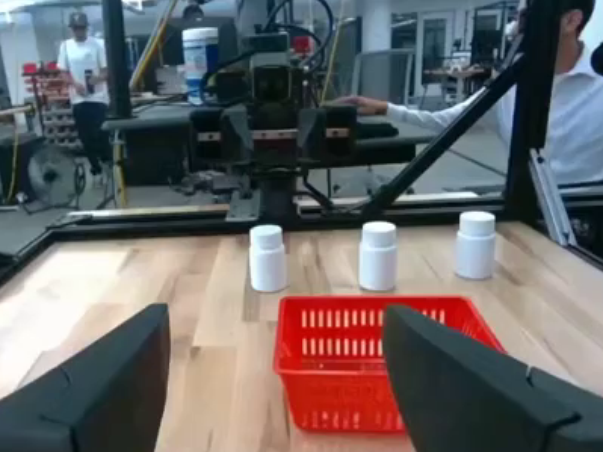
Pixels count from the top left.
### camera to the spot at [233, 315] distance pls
~56.2 cm

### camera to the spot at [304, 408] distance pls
~37.6 cm

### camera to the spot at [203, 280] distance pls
~65.3 cm

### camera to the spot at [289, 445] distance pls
~37.0 cm

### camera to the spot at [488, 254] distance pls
~66.2 cm

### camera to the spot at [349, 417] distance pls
~37.8 cm

